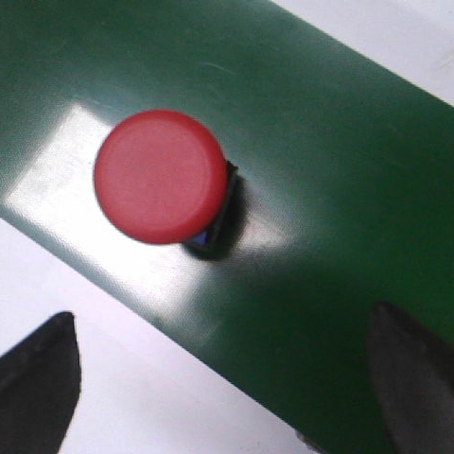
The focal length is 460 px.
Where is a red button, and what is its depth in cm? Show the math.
Pixel: (161, 165)
Endpoints: (160, 110), (160, 243)
Size in the image = 243 − 110 = 133 px
Physical size ≈ 3.5 cm
Depth = focal length × physical size / size in the image = 460 × 3.5 / 133 = 12.1 cm
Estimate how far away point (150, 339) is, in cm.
26.8
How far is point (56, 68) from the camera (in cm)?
21.7
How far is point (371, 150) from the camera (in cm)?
19.9
